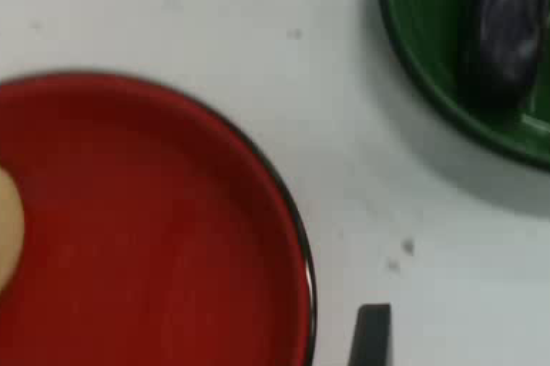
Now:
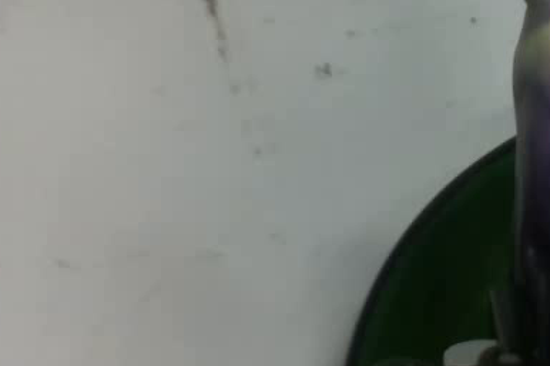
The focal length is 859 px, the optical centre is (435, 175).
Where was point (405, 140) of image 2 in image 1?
out of view
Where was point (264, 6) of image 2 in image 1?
out of view
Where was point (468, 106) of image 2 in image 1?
out of view
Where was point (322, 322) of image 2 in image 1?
out of view
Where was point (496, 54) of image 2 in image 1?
out of view
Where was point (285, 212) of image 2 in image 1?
out of view
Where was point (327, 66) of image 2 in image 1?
out of view
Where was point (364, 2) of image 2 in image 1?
out of view
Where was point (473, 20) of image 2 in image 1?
out of view
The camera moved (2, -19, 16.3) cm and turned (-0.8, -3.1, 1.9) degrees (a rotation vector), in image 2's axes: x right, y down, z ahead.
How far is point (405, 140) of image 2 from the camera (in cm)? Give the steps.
Same point in image 1: out of view, so can't triangulate
Depth by eye ≈ 32.7 cm
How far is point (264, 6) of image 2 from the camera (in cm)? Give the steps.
Same point in image 1: out of view, so can't triangulate
Depth by eye ≈ 35.0 cm
